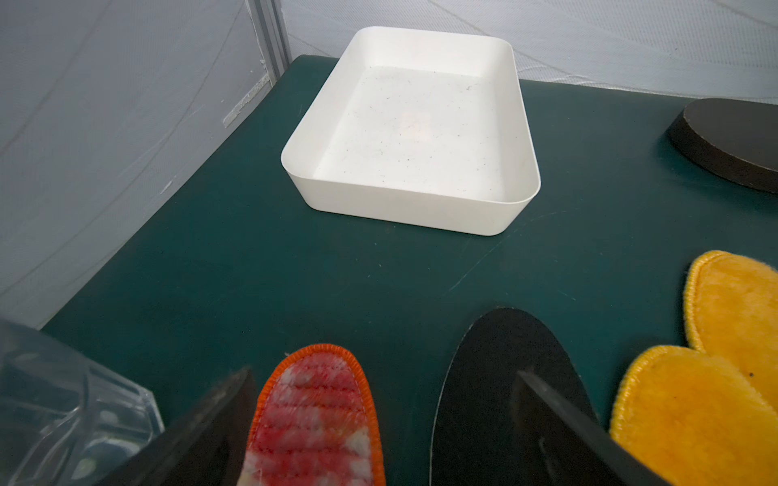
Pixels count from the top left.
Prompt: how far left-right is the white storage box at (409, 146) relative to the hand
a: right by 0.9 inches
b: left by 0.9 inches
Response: a

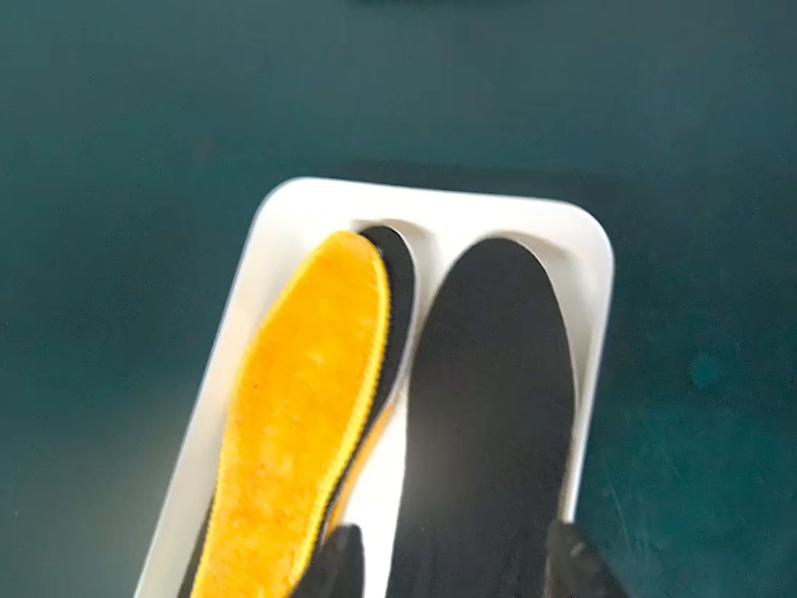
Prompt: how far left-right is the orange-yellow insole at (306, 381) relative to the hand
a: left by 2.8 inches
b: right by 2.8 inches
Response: a

